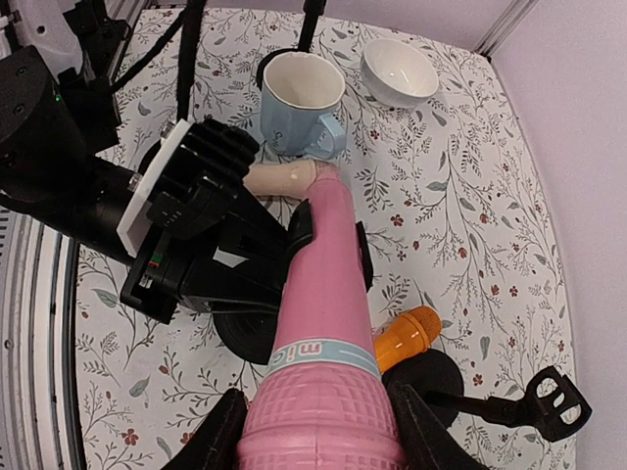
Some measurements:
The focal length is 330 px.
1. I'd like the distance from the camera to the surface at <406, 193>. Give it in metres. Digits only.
0.427
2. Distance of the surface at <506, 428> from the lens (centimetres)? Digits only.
35.3
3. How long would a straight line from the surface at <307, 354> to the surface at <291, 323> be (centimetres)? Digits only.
1.9
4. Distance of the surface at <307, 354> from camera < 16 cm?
yes
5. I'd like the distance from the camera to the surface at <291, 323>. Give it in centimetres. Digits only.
10.5
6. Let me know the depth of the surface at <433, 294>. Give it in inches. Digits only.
15.4
